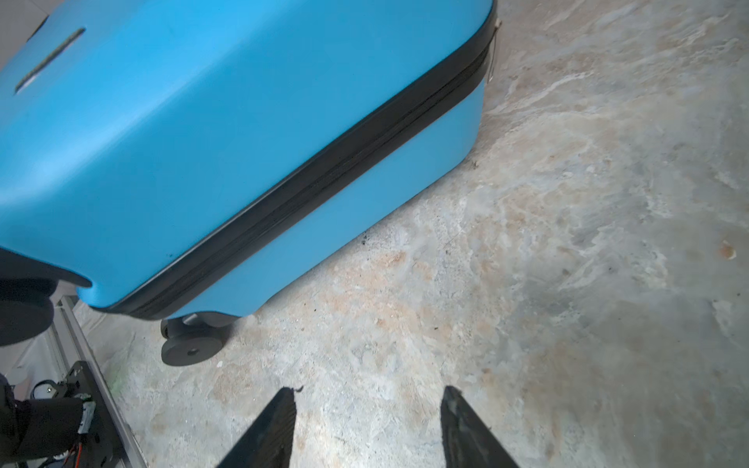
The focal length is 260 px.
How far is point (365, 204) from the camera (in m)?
0.237
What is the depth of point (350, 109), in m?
0.155
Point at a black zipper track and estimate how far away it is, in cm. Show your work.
Location: (446, 85)
Edges: (131, 315), (489, 43)
Span in the image = sqrt((489 - 131)^2 + (315 - 43)^2) = 450 px
True span: about 30.3 cm
Depth = focal length * true span / span in the image = 260 * 30.3 / 450 = 17.5 cm
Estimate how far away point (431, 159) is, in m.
0.232
